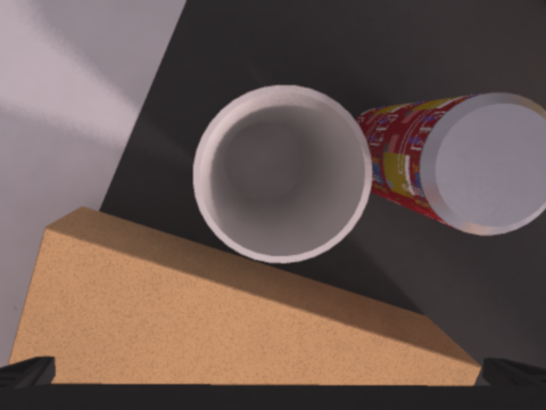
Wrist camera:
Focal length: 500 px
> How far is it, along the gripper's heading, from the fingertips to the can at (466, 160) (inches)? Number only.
3.4
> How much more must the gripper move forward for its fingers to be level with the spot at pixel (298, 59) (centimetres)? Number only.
22.0
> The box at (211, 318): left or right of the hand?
left
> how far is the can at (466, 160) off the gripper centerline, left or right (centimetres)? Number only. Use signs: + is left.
-8.1
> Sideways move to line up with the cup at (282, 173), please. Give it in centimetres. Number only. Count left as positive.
-3.1
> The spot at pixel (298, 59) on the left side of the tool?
no
